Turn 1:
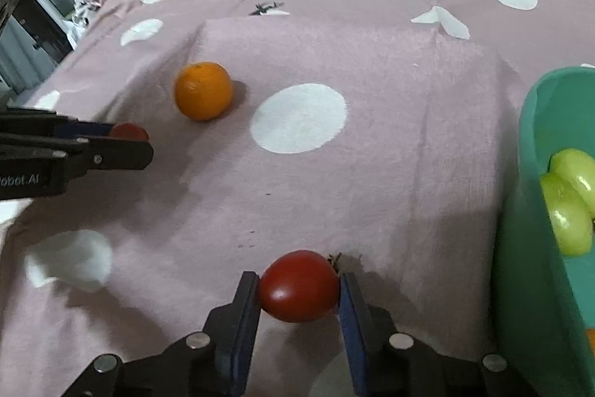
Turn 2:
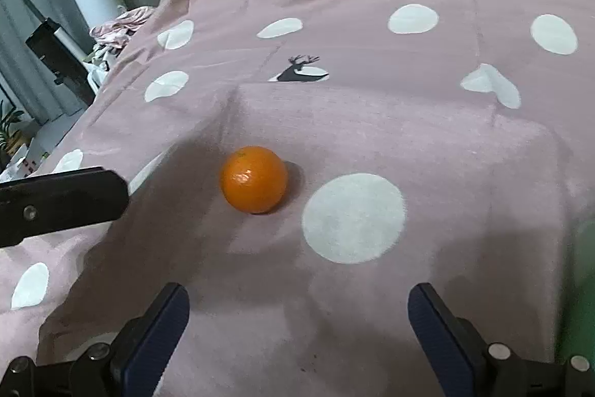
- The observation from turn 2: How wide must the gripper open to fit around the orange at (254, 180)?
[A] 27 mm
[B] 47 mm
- [B]
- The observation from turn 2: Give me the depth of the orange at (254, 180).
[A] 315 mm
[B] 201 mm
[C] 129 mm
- [B]
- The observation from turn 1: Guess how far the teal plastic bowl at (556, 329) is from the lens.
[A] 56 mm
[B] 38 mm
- [A]
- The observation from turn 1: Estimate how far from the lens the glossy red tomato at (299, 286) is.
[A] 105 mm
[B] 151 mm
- [A]
